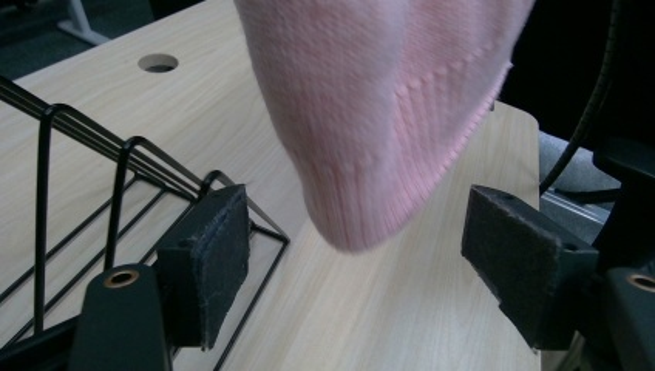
the point at (593, 296) vs the point at (147, 71) nearer camera: The point at (593, 296).
nearest pick (the point at (498, 207), the point at (470, 275)): The point at (498, 207).
distance camera to the point at (513, 302): 8cm.
3D distance between the point at (513, 302) and the point at (363, 308): 21cm.
camera depth of the point at (363, 308): 28cm.
the point at (437, 189) range from camera: 39cm.
